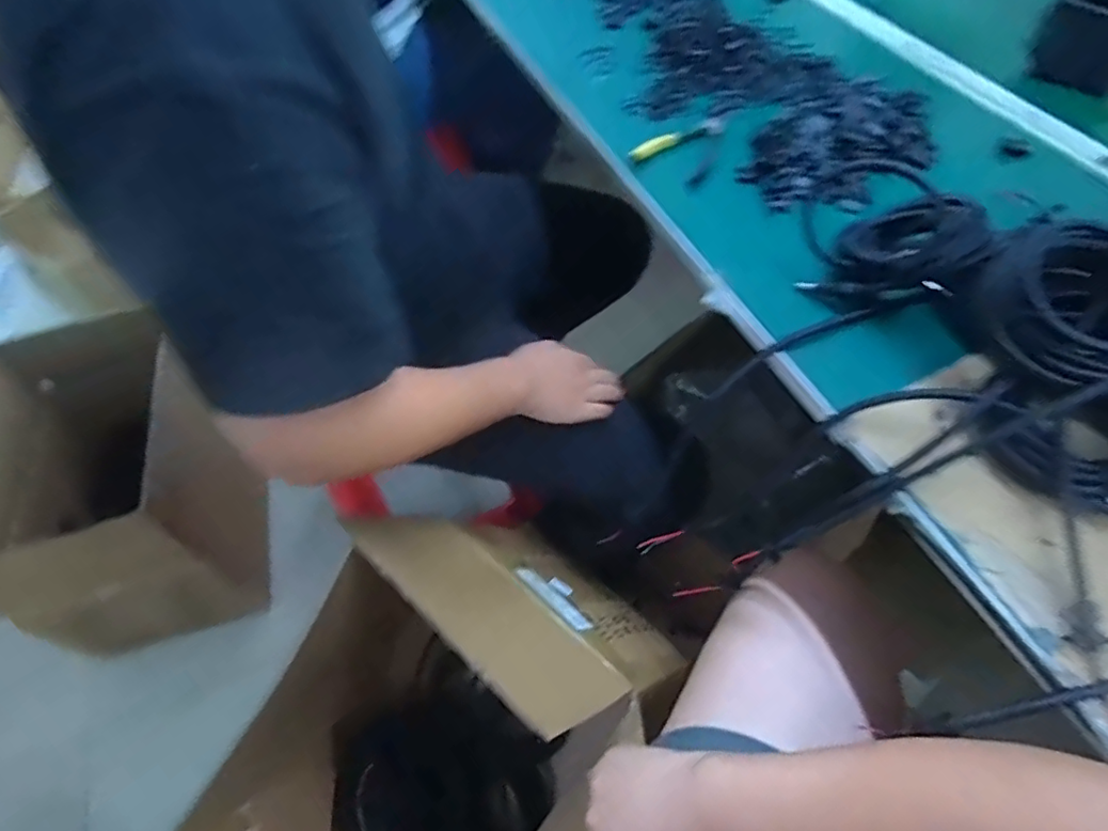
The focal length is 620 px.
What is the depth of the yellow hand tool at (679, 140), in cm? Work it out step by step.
Edges: (628, 157), (723, 123)
Real size across the view ≈ 10.8 cm
Size in pixels = √((723 - 628)² + (157 - 123)²) = 101 px
Distance = focal length · real size / size in pixels = 620 · 10.8 / 101 = 66.3 cm
